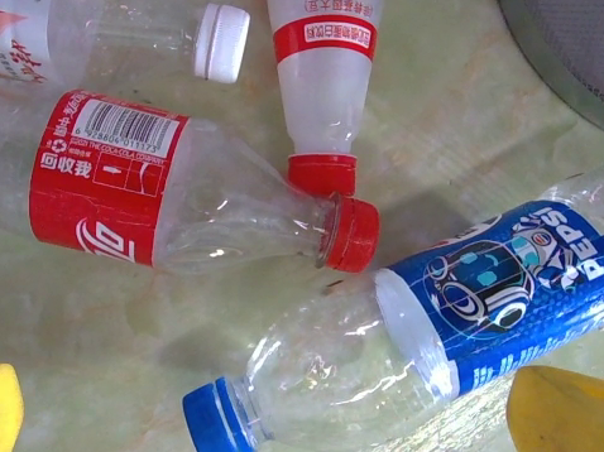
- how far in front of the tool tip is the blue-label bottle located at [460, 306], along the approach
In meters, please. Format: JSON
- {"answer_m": 0.071}
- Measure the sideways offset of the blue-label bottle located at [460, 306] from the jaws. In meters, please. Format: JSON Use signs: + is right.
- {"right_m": 0.071}
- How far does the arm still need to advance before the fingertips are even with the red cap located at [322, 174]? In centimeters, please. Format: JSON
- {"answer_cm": 12.5}
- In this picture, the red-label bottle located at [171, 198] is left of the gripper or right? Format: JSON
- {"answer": "left"}
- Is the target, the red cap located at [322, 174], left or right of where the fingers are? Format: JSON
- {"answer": "right"}
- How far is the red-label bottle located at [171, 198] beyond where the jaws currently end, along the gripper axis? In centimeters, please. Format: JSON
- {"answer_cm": 8.2}
